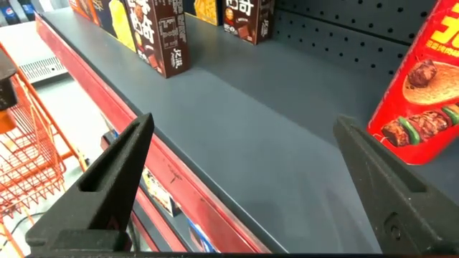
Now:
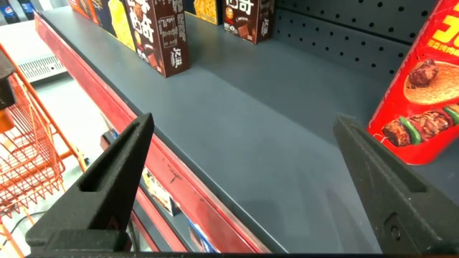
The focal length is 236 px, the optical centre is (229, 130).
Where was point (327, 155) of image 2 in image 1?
[327, 155]
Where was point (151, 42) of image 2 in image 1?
[152, 43]
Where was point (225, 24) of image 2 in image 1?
[225, 24]
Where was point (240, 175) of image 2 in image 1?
[240, 175]
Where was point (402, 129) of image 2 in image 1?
[401, 129]
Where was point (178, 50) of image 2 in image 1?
[179, 51]
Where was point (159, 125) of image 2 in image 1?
[159, 125]
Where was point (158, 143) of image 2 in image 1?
[159, 143]
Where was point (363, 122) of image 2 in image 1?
[363, 122]
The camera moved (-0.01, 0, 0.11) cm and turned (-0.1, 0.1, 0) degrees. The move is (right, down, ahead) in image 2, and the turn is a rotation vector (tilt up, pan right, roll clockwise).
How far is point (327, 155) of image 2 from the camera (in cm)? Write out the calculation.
Same point in image 1: (327, 155)
Lens distortion: small
Corrected for the turn = (327, 155) rotated by (0.1, -0.1, 0) degrees = (326, 155)
Disparity in x = 326 - 327 = -1 px, too small to triangulate
Estimated depth: about 25.0 cm
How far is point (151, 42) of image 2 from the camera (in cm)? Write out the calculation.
Same point in image 1: (152, 43)
Lens distortion: small
Corrected for the turn = (152, 43) rotated by (0.1, -0.1, 0) degrees = (151, 42)
Disparity in x = 151 - 151 = 0 px, too small to triangulate
Estimated depth: about 35.8 cm
